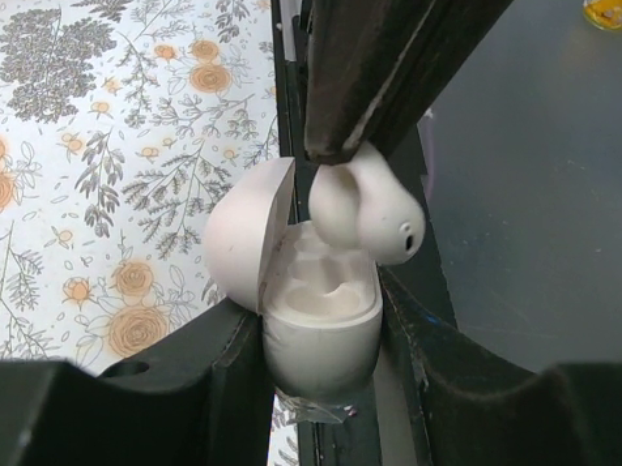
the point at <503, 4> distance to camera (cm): 7.2
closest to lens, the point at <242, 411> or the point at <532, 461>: point at <532, 461>
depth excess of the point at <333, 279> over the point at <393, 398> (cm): 2.2
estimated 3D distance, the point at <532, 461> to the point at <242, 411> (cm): 5.0
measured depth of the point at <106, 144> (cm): 44.4
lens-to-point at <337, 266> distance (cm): 10.9
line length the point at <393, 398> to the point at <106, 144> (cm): 42.0
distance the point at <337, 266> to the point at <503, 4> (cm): 5.9
